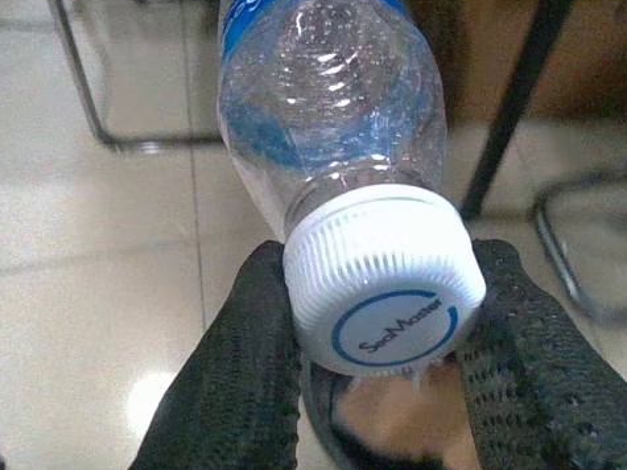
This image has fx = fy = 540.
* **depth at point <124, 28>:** 1065 mm.
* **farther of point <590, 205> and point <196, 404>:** Point <590, 205>.
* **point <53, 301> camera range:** 845 mm.
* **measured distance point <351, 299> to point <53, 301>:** 880 mm.
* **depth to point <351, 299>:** 71 mm.
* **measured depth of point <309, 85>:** 101 mm.
